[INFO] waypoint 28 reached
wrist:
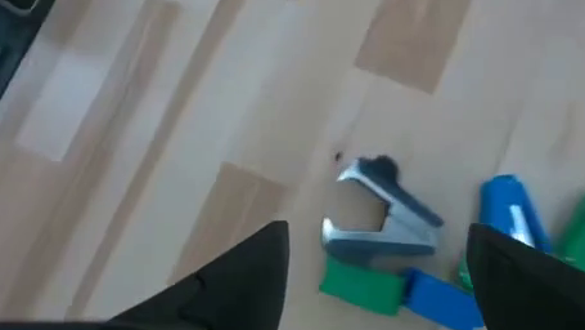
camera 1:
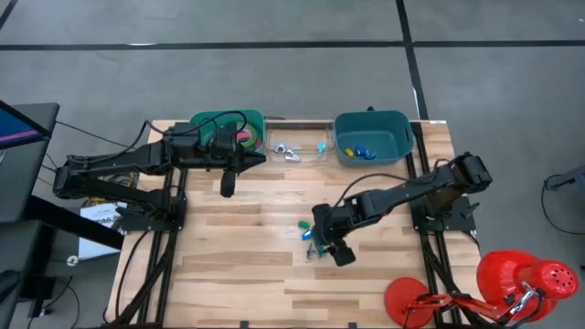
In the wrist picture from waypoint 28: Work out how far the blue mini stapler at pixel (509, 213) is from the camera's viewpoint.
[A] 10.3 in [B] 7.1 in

B

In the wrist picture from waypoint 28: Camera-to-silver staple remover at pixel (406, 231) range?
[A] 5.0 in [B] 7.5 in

B

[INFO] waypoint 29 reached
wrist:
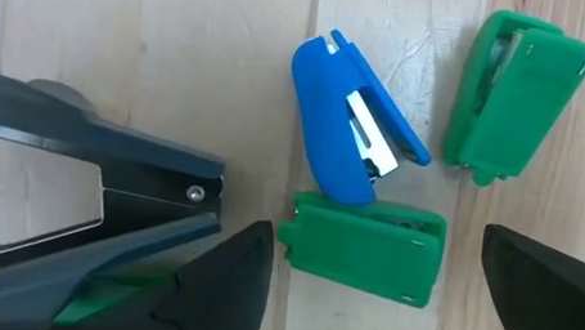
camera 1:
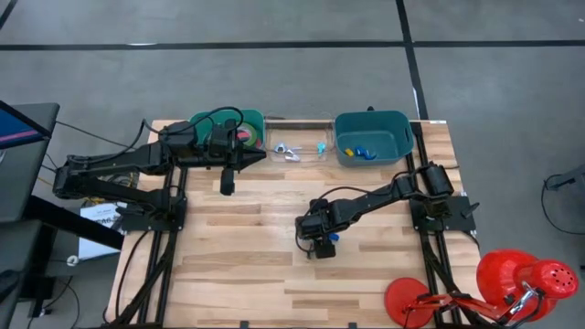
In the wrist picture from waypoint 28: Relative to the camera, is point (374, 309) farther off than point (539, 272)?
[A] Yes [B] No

A

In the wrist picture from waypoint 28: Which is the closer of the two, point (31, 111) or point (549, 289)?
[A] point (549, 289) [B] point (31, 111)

A

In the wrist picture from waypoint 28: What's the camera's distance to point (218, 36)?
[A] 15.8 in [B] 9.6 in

B

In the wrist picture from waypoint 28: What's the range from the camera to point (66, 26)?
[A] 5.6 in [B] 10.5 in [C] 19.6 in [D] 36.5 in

B

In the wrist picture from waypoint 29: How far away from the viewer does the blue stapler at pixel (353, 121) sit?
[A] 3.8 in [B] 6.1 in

A

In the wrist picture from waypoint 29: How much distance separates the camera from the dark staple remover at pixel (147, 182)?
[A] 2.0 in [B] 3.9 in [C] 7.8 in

B

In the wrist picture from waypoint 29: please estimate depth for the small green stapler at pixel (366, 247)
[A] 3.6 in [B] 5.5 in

A

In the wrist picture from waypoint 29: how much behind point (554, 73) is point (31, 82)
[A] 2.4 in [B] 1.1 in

B

